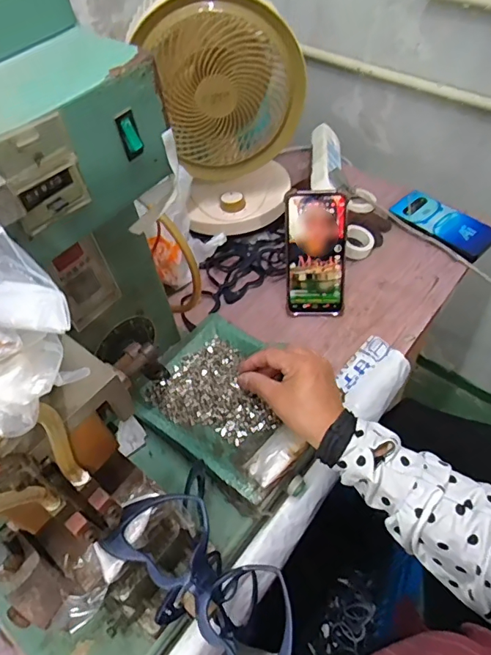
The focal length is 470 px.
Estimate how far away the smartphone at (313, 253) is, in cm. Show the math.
Opposite edges: (316, 191), (313, 314)
Physical size parallel to the image plane ≈ 16.2 cm
Apparent size = √((316 - 313)² + (314 - 191)²) = 123 px
Distance from the camera = focal length × physical size / apparent size = 470 × 16.2 / 123 = 61.9 cm
